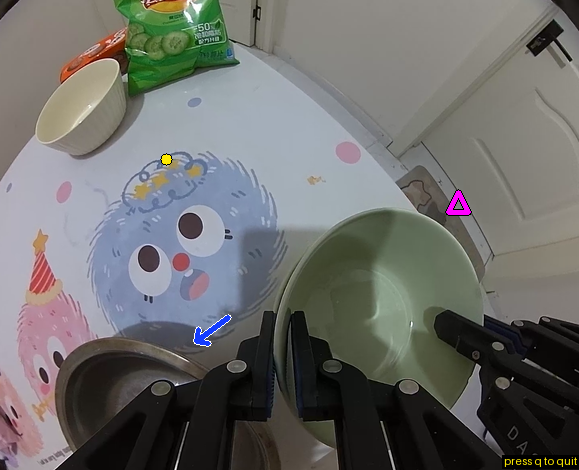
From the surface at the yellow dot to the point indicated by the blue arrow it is 16 cm.
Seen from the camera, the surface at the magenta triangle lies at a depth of 106 cm.
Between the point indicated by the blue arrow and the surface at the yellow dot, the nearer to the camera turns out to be the point indicated by the blue arrow.
